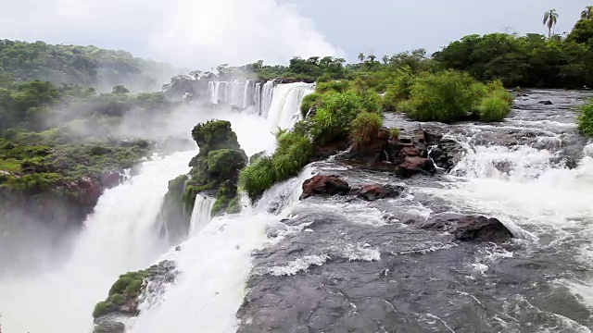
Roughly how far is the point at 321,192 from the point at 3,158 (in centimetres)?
2599

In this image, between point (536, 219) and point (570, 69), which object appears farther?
point (570, 69)

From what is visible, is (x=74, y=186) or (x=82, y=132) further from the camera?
(x=82, y=132)

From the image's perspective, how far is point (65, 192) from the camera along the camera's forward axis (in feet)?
75.0

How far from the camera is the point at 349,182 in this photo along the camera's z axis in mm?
10742

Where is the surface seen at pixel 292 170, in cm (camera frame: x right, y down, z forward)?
(-12, 12, 1198)

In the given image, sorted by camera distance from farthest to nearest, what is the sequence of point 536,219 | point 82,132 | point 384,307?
point 82,132 > point 536,219 > point 384,307

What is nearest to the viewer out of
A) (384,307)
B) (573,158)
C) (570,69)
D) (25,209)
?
(384,307)

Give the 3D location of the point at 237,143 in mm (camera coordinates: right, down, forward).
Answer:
(-3195, -1233, 22016)

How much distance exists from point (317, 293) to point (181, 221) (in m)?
14.5

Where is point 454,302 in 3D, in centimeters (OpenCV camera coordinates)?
(225, 193, 577)

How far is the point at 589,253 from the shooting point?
6.89 metres

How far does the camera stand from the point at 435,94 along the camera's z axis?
16453 millimetres

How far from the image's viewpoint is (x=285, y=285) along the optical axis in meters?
6.31

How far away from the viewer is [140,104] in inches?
1720

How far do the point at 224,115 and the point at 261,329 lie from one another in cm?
3698

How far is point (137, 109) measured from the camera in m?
42.2

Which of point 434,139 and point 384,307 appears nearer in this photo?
point 384,307

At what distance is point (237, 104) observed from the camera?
4334cm

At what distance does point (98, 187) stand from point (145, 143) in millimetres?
8488

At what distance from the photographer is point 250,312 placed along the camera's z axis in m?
5.64

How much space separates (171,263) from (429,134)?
30.6 feet

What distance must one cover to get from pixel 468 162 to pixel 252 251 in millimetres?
7393
